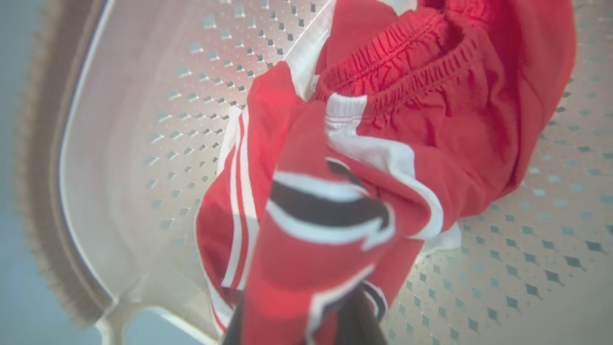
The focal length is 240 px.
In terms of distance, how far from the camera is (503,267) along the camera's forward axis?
14.7 centimetres

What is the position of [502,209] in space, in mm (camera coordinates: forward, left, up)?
(168, -146, -31)

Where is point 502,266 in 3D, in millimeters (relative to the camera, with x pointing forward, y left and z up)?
(147, -129, -64)

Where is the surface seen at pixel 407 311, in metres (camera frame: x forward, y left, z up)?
(0.177, -0.078, -0.110)

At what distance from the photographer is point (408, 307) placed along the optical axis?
0.178 metres

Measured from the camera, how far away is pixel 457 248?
0.591 feet

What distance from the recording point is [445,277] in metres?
0.174

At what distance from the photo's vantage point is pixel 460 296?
0.156 m

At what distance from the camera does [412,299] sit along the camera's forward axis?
0.594 ft

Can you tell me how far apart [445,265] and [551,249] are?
0.068 meters

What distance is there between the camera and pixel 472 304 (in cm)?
14.7

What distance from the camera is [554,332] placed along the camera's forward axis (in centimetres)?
10.6

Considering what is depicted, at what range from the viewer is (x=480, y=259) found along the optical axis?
0.162 metres
